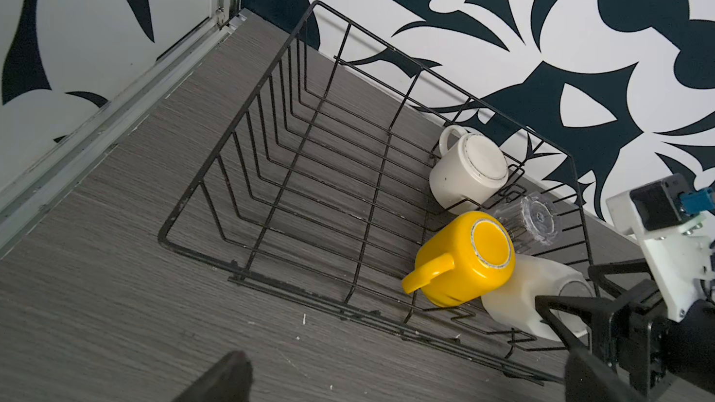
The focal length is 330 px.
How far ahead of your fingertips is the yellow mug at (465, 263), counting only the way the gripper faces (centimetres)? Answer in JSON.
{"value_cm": 19.0}
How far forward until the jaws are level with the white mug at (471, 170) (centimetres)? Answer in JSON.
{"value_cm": 31.5}
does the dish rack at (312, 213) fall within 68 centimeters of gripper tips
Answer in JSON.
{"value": true}
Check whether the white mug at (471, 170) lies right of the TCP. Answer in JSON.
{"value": true}
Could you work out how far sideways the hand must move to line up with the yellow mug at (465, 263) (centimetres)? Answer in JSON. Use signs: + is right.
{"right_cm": 6.3}
